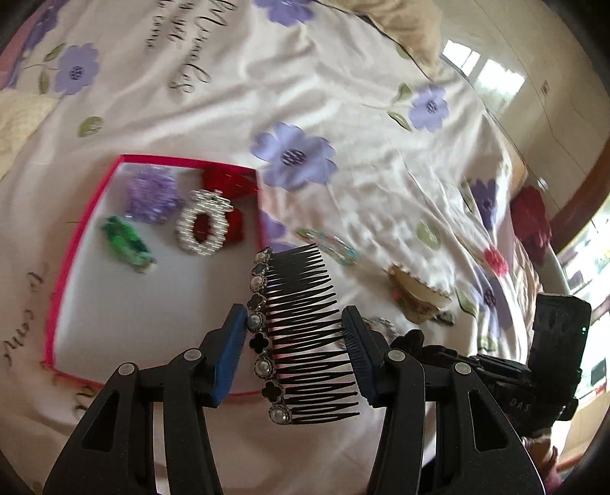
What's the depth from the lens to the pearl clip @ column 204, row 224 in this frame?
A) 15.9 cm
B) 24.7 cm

B)

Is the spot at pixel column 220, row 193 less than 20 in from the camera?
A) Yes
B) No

A)

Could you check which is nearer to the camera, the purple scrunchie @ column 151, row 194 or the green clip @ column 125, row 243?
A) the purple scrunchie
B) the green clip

B)

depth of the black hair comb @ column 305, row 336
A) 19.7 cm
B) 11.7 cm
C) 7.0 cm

B)

